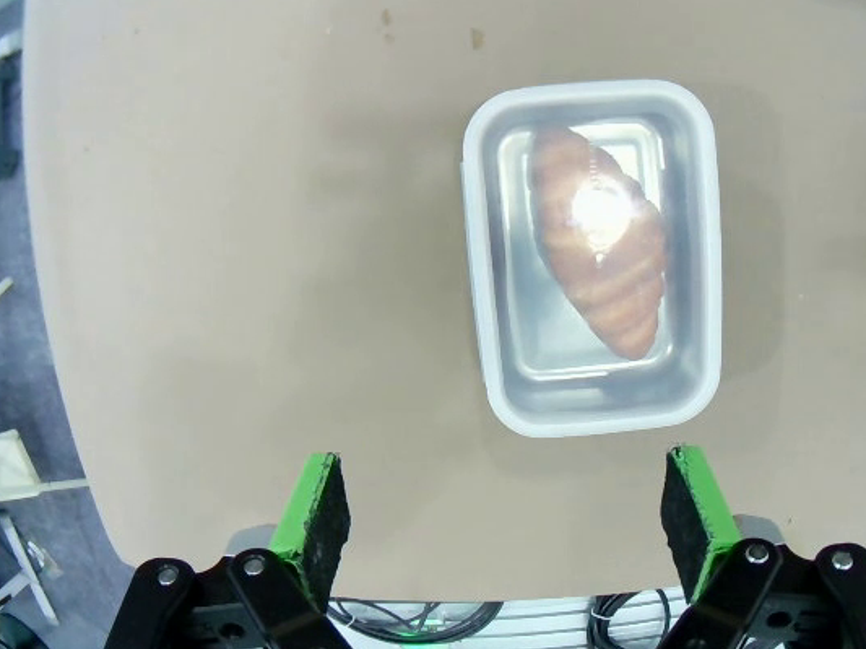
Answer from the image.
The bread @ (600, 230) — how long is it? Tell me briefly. In real life, the bread @ (600, 230) is about 125 millimeters long.
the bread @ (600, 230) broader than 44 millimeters Yes.
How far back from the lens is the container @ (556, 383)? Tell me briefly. The container @ (556, 383) sits 386 millimeters from the camera.
